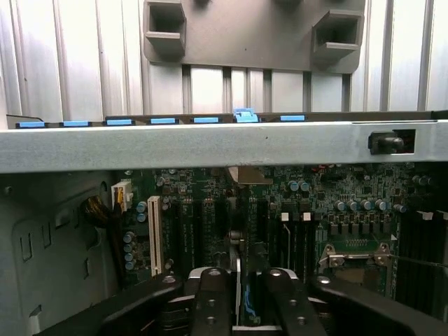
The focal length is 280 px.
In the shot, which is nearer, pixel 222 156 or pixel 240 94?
pixel 222 156

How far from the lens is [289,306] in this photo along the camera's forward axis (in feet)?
0.27

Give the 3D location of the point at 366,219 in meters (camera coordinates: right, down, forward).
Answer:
(0.141, 0.047, 0.270)

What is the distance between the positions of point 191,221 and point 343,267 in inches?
6.20

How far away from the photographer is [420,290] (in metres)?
0.28

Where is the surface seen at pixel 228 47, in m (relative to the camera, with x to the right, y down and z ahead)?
(0.005, -0.119, 0.263)

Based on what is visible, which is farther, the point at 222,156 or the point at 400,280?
the point at 400,280

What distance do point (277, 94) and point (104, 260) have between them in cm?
22.4

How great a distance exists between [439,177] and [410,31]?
0.15 meters

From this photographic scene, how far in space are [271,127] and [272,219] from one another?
0.17 m

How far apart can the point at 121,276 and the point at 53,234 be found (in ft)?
0.37

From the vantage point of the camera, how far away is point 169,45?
241mm

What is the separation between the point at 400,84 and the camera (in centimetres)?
27.6

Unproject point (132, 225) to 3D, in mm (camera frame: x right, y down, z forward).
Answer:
(-87, 52, 265)

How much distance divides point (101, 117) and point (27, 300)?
0.575 ft

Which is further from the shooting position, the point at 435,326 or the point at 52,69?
the point at 52,69

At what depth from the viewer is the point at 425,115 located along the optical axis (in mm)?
264

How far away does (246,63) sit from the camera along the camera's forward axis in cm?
26.6

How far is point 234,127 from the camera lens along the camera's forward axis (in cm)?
10.9

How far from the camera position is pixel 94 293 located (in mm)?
223

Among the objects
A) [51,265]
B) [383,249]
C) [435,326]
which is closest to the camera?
[435,326]

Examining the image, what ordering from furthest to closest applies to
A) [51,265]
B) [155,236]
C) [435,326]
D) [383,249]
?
[383,249]
[155,236]
[51,265]
[435,326]

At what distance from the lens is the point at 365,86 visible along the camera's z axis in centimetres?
27.5
